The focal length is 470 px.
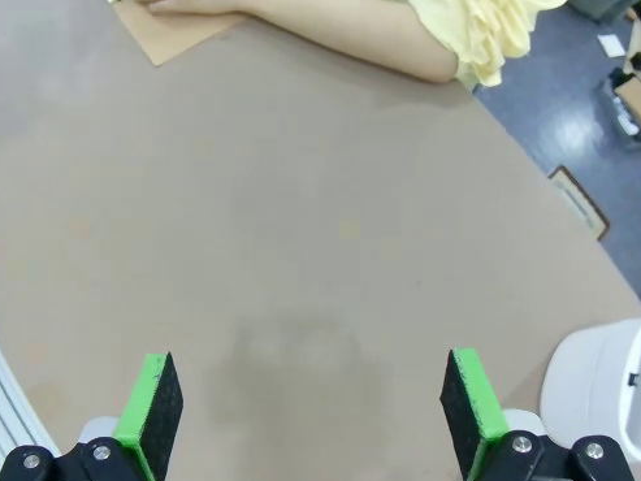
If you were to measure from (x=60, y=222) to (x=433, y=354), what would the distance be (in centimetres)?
40.1

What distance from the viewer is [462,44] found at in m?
0.459

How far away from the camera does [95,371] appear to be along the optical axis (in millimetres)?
409

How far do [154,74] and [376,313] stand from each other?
0.359m

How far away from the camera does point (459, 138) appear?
0.505 m

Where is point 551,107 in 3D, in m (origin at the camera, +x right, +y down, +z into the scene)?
(0.892, -0.509, 1.623)

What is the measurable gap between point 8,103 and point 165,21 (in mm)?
222

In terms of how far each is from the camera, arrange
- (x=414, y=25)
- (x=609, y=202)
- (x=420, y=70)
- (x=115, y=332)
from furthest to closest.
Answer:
(x=609, y=202)
(x=420, y=70)
(x=414, y=25)
(x=115, y=332)

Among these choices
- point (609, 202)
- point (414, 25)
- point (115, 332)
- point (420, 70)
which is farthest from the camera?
point (609, 202)

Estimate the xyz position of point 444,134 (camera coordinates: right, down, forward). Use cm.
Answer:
(13.7, -11.7, 50.4)

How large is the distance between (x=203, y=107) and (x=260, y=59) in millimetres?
89

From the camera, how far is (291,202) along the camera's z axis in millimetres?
469

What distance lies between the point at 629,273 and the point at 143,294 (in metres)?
1.685

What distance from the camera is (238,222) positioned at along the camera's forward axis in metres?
0.459

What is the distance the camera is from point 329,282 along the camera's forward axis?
0.451 meters

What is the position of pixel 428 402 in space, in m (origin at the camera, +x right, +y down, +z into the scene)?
(0.103, 0.155, 0.428)

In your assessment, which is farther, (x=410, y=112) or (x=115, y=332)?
(x=410, y=112)

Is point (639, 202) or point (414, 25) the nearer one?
point (414, 25)

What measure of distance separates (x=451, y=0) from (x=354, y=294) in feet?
1.057

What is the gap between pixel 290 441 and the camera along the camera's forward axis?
1.343 feet

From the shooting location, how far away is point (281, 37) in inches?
20.50

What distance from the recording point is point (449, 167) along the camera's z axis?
494mm

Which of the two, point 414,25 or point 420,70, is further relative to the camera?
point 420,70
